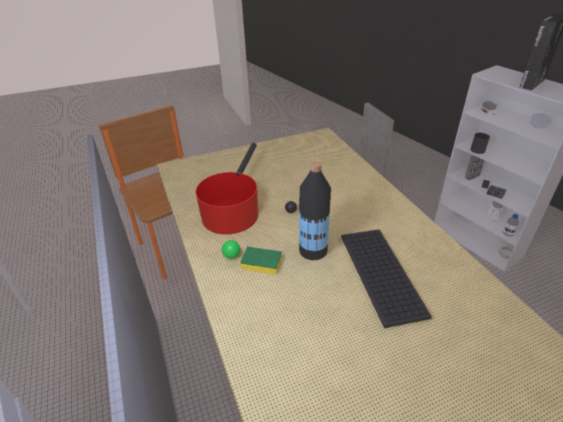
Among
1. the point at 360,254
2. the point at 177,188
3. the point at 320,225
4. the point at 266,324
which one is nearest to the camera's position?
the point at 266,324

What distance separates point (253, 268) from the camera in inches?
47.16

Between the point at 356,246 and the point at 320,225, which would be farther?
the point at 356,246

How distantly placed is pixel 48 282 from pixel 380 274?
7.012 ft

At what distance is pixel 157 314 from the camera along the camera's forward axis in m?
2.266

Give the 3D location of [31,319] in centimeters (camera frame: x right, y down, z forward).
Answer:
(-135.5, 58.9, 226.7)

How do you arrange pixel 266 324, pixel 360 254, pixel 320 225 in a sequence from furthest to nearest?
1. pixel 360 254
2. pixel 320 225
3. pixel 266 324

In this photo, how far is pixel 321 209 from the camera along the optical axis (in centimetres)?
112.1

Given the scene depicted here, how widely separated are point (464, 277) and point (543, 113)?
1432mm

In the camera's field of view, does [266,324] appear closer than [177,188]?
Yes

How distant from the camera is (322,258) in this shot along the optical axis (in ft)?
4.071

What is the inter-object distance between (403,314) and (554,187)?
1.679 metres

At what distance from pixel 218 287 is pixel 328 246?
14.21 inches

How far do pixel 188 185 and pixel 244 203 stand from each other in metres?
0.377

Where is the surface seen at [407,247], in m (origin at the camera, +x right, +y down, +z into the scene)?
(0.394, 0.114, 1.269)

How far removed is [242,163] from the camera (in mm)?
1450

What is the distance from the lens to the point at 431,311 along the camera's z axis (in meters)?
1.073

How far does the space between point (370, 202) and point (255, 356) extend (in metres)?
0.718

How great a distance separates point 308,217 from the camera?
114.0 cm

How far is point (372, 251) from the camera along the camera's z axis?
1234 millimetres

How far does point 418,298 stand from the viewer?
1.087 metres

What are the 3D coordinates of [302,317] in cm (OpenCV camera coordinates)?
(5.5, 27.9, 107.0)
